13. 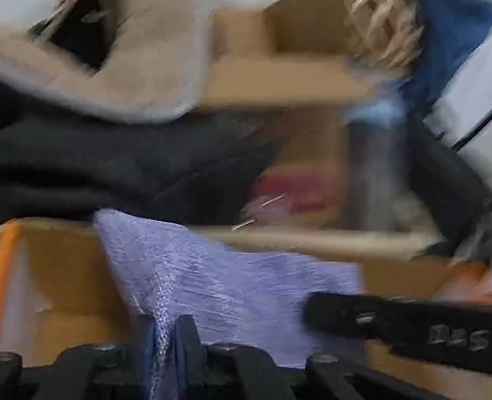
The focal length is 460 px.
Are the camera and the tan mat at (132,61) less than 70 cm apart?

Yep

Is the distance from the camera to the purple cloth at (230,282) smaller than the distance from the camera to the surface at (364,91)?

Yep

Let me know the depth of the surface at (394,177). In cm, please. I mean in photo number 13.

49.9 cm

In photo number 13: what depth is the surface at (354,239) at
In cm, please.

31.8 cm

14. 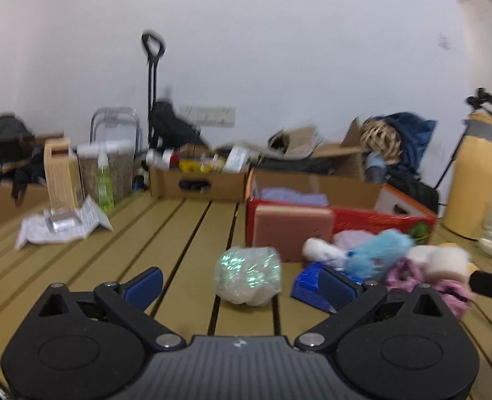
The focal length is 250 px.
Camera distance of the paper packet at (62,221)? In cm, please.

35.1 cm

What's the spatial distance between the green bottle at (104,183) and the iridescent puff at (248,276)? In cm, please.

36.6 cm

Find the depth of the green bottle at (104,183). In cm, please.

42.3 cm

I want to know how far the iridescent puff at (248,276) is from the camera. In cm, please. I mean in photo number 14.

20.4 cm

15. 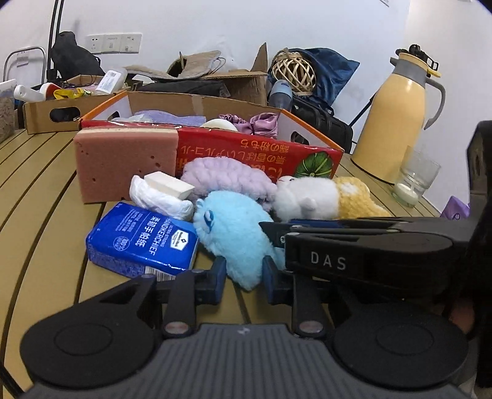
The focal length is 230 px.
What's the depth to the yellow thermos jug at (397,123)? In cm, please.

38.1 cm

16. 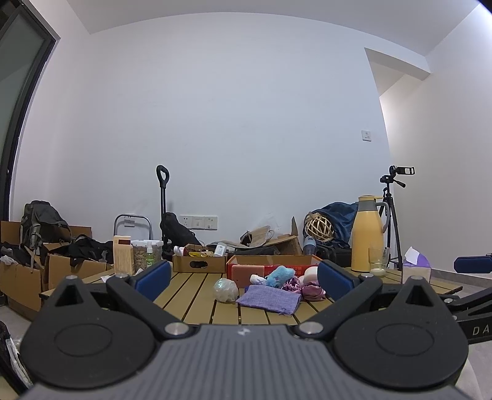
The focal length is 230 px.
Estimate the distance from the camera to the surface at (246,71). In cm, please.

158.0 cm

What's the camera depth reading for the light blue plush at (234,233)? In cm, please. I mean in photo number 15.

15.0 cm

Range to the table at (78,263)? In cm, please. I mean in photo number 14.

25.7 cm

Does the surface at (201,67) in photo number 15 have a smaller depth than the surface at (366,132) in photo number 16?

Yep

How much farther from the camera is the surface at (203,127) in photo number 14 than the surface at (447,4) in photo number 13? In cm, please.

35.6 cm

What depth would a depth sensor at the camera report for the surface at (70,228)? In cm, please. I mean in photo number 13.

22.0 cm

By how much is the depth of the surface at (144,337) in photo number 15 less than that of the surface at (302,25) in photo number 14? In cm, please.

83.9 cm

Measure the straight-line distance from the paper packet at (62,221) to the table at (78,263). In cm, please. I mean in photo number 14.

15.3 cm

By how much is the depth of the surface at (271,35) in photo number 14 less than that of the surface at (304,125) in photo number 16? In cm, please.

65.0 cm

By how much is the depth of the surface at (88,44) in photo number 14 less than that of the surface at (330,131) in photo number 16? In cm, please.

66.3 cm

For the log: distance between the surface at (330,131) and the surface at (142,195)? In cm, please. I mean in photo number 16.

143.1 cm

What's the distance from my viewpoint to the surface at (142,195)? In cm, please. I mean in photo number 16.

147.1 cm

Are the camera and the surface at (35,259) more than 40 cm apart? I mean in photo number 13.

Nope

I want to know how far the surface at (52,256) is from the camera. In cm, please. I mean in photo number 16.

81.7 cm

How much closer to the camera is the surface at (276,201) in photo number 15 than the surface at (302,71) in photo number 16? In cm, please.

138.4 cm

